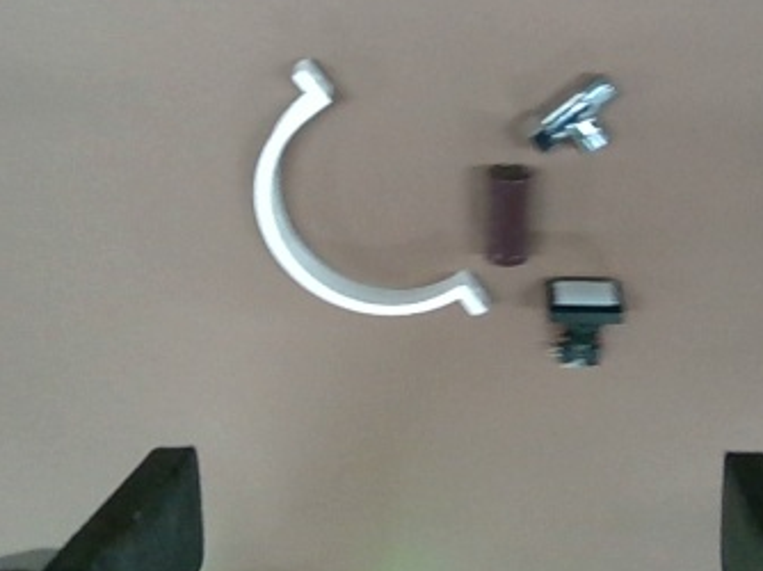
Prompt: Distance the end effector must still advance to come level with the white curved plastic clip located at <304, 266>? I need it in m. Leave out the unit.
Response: 0.415

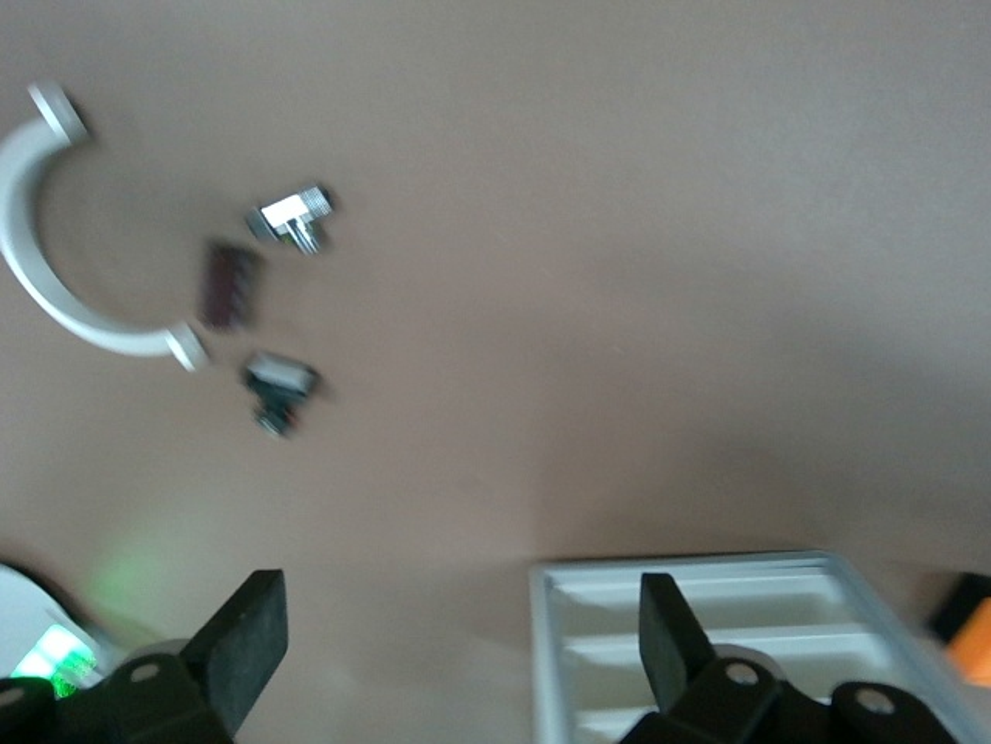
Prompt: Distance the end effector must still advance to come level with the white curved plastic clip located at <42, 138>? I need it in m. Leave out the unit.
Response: 0.251

